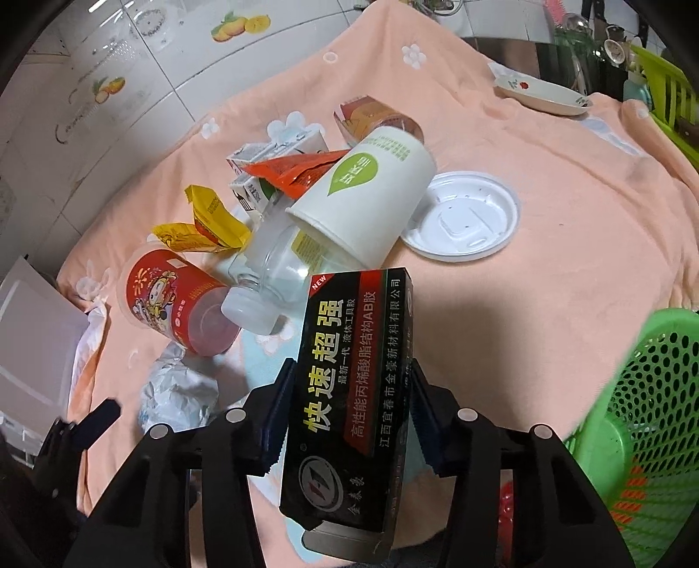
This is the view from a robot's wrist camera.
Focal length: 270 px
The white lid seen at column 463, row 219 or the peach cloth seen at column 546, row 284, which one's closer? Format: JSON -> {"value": "peach cloth"}
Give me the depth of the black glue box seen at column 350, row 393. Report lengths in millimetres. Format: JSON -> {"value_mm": 94}
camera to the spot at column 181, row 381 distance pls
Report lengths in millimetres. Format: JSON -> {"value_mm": 130}
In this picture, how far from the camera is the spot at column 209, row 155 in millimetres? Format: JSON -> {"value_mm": 350}
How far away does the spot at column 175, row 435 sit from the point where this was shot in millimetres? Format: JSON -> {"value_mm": 64}
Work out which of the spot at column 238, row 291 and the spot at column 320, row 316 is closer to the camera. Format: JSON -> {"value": "spot at column 320, row 316"}
